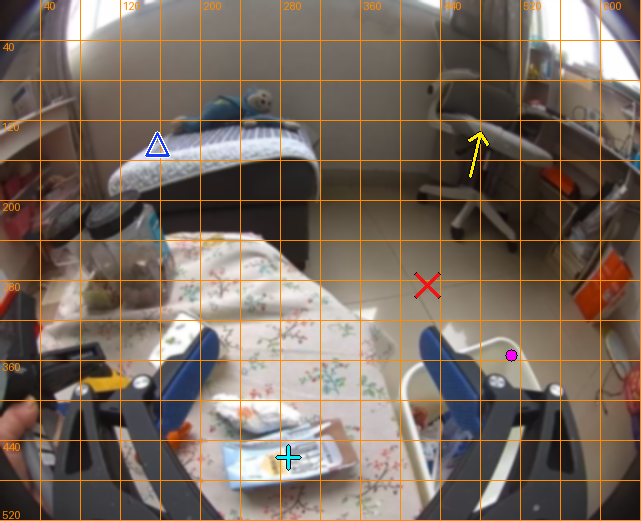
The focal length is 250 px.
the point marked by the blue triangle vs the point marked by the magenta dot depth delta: 12.5 in.
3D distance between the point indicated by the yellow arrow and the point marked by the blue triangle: 42.7 in.
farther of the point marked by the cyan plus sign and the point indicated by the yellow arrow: The point indicated by the yellow arrow.
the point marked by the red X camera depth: 28.8 in.
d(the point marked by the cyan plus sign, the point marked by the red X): 26.7 in.
